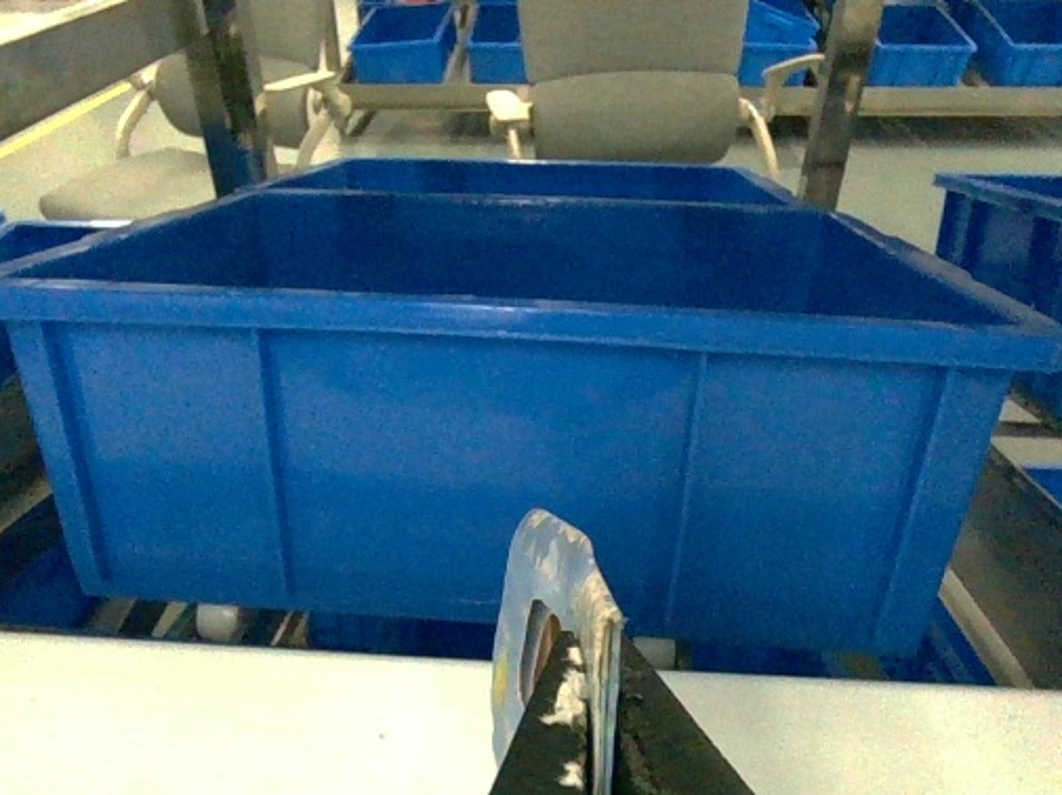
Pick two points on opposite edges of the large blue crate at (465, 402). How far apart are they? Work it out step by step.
Real size ~ 43.2 cm
Opposite edges: (22, 369), (986, 442)
Size in the image = sqrt((986 - 22)**2 + (442 - 369)**2) = 967 px
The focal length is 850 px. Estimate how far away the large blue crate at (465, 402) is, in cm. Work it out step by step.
Depth = focal length * real size / size in the image = 850 * 43.2 / 967 = 38.0 cm
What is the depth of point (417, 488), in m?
0.394
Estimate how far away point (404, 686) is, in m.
0.336
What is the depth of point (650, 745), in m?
0.076
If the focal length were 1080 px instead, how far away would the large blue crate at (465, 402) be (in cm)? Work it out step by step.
Depth = focal length * real size / size in the image = 1080 * 43.2 / 967 = 48.2 cm
